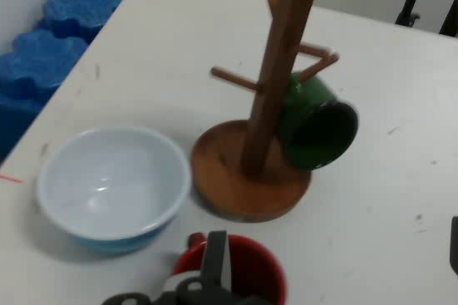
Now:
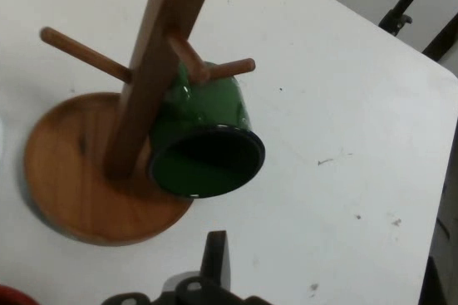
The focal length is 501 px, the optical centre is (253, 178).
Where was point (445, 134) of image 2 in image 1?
out of view
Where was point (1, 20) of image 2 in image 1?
[135, 97]
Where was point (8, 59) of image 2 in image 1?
[151, 120]
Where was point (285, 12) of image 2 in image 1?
[322, 36]
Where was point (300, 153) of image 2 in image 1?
[372, 130]
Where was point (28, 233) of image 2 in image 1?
[210, 224]
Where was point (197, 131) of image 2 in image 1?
[312, 112]
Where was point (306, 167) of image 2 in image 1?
[380, 138]
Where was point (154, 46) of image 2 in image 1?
[278, 60]
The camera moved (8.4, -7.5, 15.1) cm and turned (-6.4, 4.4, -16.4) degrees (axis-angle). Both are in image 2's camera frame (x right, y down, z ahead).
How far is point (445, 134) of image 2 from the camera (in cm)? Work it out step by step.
Same point in image 1: out of view, so can't triangulate
Estimated depth ≈ 65.1 cm
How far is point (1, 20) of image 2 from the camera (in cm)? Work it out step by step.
Same point in image 1: (135, 97)
Lens distortion: small
With the camera's turn undone = (135, 97) rotated by (6.4, -4.4, 16.4) degrees = (128, -1)
Shift in x = 128 − 1 = 127 px
Pixels from centre = 128 − 253 = -125 px
Depth = (focal length × move right − pixels from centre × move ahead) / shift = (501 × 8.4 − (-125) × 15.1) / 127 = (4208.4 − (-1887.5)) / 127 = 6095.9 / 127 = 48.0 cm
